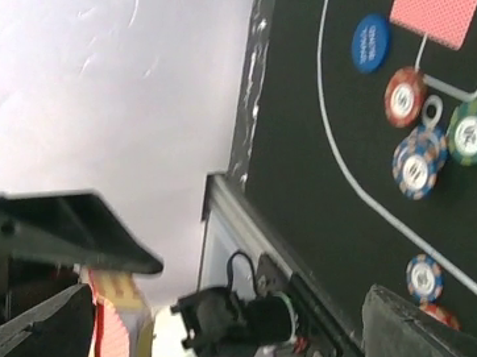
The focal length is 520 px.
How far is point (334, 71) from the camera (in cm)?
53.3
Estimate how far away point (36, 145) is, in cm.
73.1
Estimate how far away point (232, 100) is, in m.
0.775
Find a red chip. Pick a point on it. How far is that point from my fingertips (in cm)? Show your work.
Where the fingertips would meet: pixel (226, 295), depth ≈ 14.9 cm
Red chip: pixel (407, 88), depth ≈ 41.7 cm
Ahead = object depth − fingertip depth = 41.7 − 14.9 = 26.8 cm
Right of the fingertips ≈ 14.5 cm
Down from the fingertips ≈ -13.1 cm
Straight-line distance = √(ahead² + right² + down²) = √(26.8² + 14.5² + (-13.1)²) = 33.2 cm
